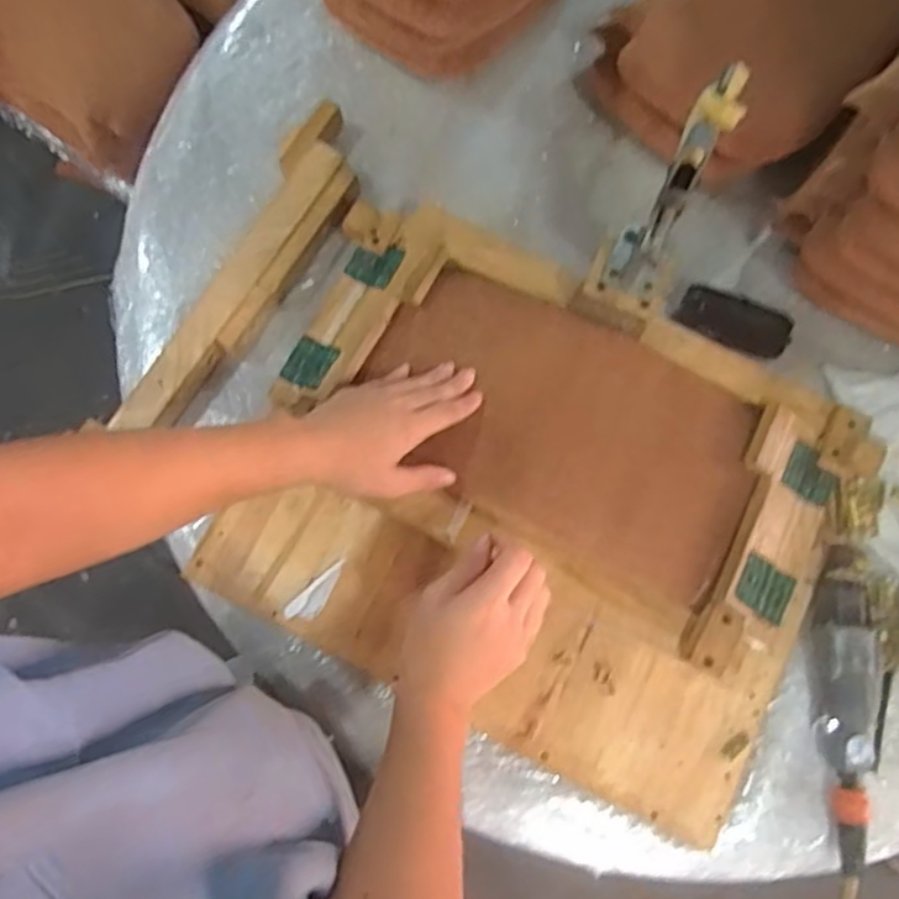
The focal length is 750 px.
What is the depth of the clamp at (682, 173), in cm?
57.8
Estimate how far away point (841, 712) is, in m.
0.661
